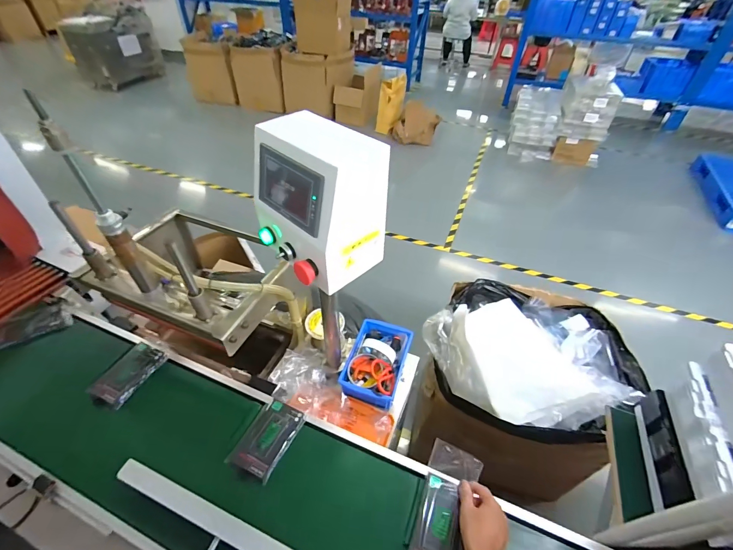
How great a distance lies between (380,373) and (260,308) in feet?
1.07

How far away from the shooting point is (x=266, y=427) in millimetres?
669

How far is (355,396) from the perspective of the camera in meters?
0.77

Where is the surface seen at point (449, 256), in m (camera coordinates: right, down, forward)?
(0.552, -0.125, 2.254)

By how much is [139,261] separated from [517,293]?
1.13m

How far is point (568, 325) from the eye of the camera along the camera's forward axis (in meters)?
1.17

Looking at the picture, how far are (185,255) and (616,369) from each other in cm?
129.1

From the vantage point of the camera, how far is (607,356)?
106.0 cm

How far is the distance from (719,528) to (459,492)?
351 mm

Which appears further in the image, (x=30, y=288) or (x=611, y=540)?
(x=30, y=288)

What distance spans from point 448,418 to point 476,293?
444 mm

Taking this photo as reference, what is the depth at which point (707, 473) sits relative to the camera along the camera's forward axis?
1.730ft

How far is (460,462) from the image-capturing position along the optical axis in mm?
607

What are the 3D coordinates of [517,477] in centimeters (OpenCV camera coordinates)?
(46.0, 61.8, 103.7)

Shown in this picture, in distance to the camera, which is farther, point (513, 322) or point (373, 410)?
point (513, 322)

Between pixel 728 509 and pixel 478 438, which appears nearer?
pixel 728 509

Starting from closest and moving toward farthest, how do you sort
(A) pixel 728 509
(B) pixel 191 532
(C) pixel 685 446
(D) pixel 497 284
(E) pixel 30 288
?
(A) pixel 728 509
(B) pixel 191 532
(C) pixel 685 446
(E) pixel 30 288
(D) pixel 497 284

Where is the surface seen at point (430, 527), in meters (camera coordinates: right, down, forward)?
(0.104, 0.413, 0.556)

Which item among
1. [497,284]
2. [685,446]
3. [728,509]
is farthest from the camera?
[497,284]

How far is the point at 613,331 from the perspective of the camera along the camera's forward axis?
1.09m

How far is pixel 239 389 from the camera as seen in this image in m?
0.73

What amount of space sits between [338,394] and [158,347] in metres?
0.43

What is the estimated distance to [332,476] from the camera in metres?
0.84
